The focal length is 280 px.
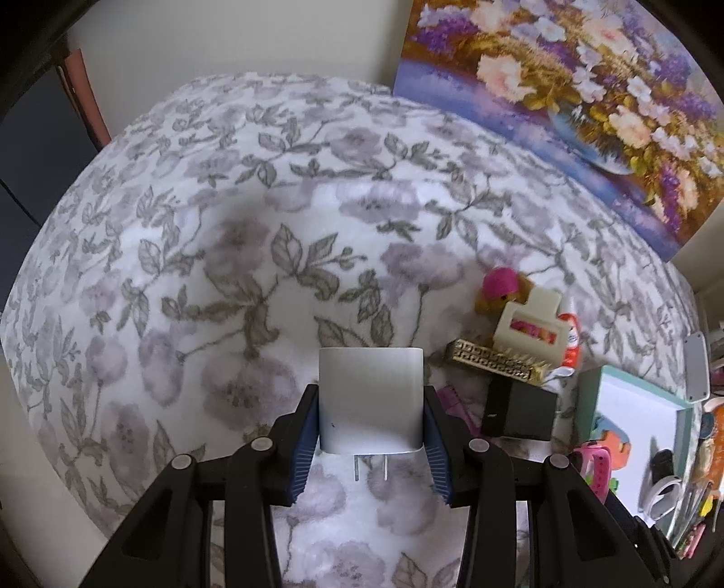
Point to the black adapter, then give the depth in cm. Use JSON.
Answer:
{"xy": [518, 414], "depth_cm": 15.7}

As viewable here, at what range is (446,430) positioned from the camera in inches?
3.28

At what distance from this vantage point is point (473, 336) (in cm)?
20.4

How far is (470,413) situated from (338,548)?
0.137 metres

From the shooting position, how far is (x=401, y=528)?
0.498 ft

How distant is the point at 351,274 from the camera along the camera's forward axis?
0.213 meters

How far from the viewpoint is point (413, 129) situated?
0.959ft

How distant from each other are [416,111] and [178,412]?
0.445 metres

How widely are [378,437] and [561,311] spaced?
8.36 inches

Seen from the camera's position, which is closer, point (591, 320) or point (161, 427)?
point (161, 427)

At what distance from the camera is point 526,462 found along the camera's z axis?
68 millimetres

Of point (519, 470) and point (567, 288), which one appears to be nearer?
point (519, 470)

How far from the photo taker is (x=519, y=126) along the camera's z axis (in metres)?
0.289

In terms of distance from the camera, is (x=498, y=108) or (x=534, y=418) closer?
(x=534, y=418)

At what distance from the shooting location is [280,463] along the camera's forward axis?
7.0 centimetres

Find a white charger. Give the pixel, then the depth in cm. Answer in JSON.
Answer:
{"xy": [371, 398], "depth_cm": 9.8}

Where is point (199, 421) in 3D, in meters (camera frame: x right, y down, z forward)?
(-0.120, 0.074, 0.164)

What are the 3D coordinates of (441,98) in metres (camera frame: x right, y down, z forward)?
(0.111, -0.325, 0.306)

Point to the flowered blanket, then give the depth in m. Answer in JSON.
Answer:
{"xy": [226, 281], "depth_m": 0.202}

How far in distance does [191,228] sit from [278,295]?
119 mm
